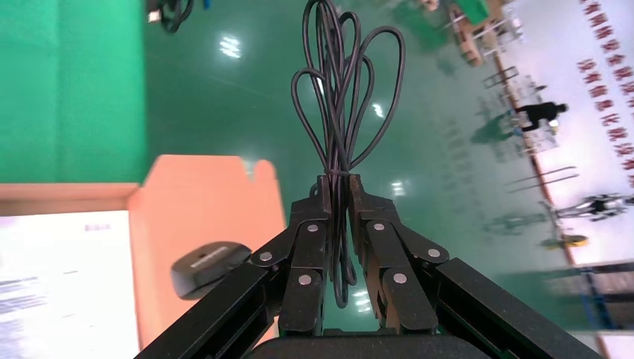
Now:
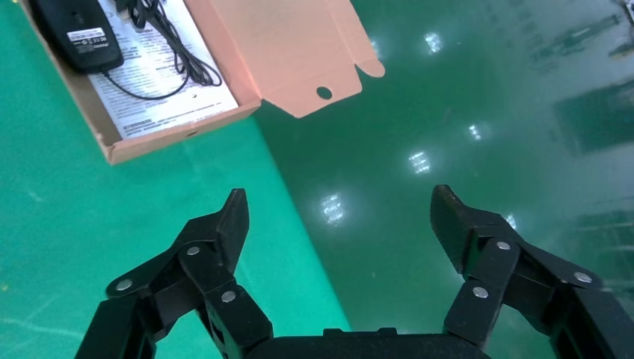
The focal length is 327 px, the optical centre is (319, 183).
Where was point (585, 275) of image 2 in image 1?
on the gripper
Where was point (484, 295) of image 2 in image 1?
on the gripper
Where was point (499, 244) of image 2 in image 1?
on the gripper
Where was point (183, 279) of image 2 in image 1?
on the gripper
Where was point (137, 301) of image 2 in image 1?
on the gripper
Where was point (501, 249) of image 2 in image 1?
on the gripper
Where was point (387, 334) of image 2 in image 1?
on the gripper
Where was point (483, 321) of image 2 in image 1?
on the gripper
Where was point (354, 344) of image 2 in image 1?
on the gripper
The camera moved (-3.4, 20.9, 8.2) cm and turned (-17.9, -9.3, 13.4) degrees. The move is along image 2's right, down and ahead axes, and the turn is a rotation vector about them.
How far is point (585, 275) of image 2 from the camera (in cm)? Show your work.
Same point in image 1: it moves with the camera, so can't triangulate
Estimated depth: about 9.3 cm
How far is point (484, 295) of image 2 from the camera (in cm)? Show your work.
Same point in image 1: it moves with the camera, so can't triangulate
Estimated depth: about 8.3 cm
